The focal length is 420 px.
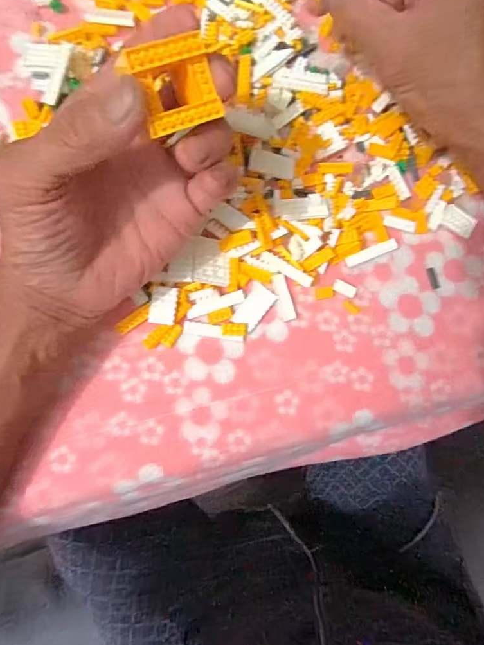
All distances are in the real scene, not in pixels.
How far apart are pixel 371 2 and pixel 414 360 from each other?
0.714ft

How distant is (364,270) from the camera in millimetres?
300

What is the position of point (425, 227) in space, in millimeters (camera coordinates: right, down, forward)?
(134, -69, 303)

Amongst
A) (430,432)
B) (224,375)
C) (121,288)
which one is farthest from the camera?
(430,432)

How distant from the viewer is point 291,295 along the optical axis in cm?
28.9

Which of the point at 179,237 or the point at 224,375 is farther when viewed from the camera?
the point at 224,375

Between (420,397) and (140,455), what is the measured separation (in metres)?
0.193

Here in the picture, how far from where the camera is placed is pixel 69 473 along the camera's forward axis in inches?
10.62

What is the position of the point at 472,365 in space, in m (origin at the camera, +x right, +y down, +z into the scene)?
(0.166, 0.031, 0.299)

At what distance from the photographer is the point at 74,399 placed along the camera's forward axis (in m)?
0.272

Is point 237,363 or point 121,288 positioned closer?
point 121,288

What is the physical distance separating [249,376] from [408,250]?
147 millimetres

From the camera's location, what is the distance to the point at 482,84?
225 mm

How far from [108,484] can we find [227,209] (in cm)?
19.4

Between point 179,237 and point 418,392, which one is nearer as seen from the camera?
point 179,237

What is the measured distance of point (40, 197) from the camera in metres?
0.179

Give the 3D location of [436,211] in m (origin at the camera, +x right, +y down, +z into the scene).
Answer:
(0.142, -0.080, 0.303)

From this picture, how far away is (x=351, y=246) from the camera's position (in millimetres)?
291

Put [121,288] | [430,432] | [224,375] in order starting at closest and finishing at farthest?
[121,288] < [224,375] < [430,432]

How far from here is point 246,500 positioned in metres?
0.467

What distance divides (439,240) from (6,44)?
0.335 meters

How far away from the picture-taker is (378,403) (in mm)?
292

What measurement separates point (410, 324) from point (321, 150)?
0.455ft
